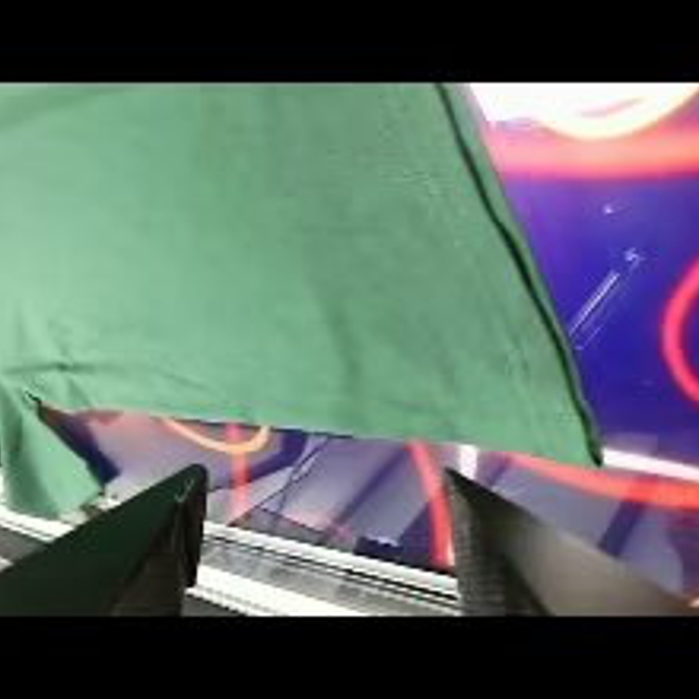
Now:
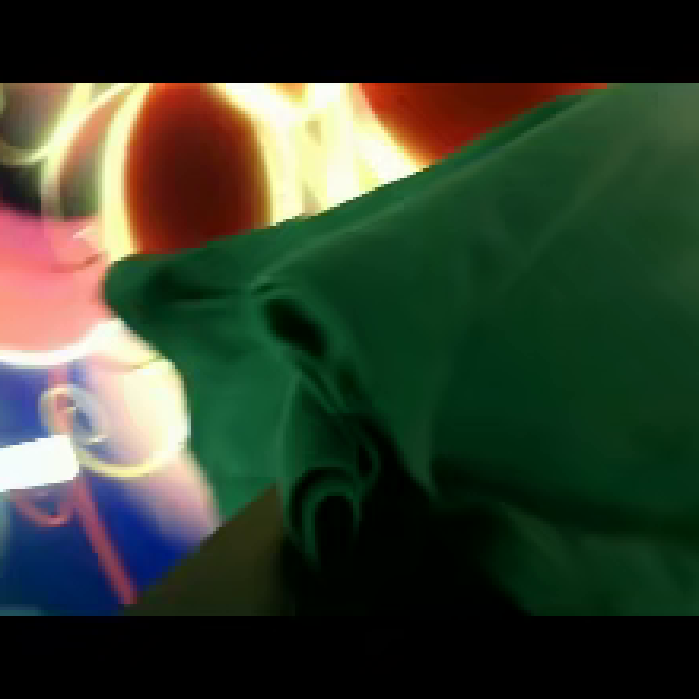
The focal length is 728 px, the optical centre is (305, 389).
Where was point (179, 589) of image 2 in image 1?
on the gripper
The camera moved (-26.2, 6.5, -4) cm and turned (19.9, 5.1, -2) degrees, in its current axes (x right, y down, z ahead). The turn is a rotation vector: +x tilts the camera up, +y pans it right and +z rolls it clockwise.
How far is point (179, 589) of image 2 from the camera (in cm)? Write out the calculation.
Same point in image 1: it moves with the camera, so can't triangulate
Depth ≈ 10.9 cm
